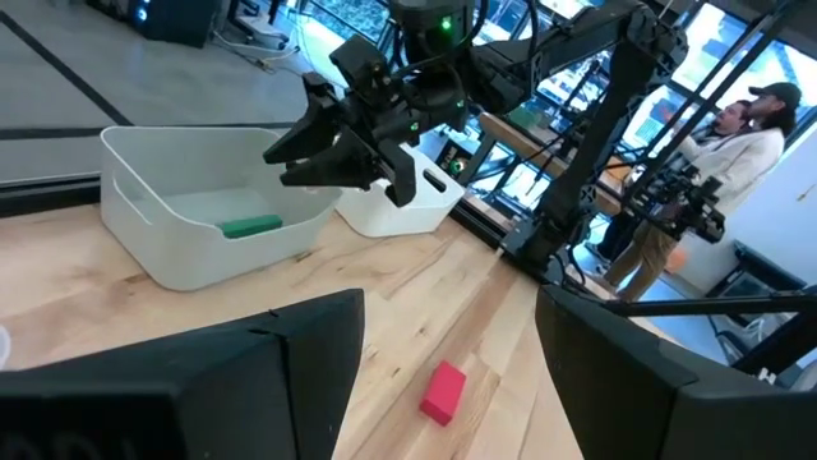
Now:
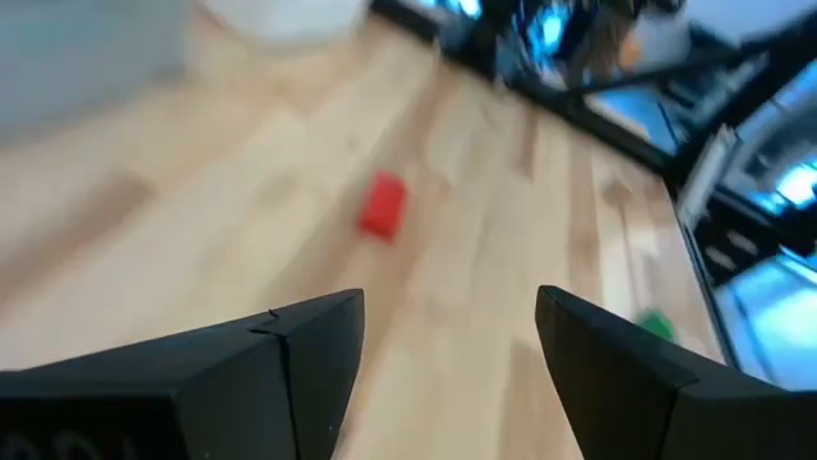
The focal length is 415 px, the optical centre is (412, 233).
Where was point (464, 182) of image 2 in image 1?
[512, 377]
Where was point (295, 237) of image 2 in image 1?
[370, 407]
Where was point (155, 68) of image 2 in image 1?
[291, 250]
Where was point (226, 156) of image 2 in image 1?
hidden
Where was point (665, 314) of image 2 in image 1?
out of view
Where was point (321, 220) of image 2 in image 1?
[391, 395]
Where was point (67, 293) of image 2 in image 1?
hidden
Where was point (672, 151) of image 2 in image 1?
hidden
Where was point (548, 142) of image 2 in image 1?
hidden
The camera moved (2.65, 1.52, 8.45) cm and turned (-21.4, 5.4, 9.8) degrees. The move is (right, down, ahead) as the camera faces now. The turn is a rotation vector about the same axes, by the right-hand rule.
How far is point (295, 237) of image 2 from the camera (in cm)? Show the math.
In image 1: (370, 407)
Lens distortion: small
Corrected for the turn = (370, 407) rotated by (21.4, -5.4, -9.8) degrees = (350, 252)
Shift in x = 350 - 295 = 55 px
Pixels from centre = 350 - 412 = -62 px
Depth = (focal length * move right - pixels from centre * move ahead) / shift = (415 * 2.65 - (-62) * 8.45) / 55 = (1099.75 - (-523.9)) / 55 = 1623.65 / 55 = 29.5 cm
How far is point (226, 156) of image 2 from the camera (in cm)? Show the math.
In image 1: hidden, so can't triangulate
Estimated depth ~ 31.6 cm
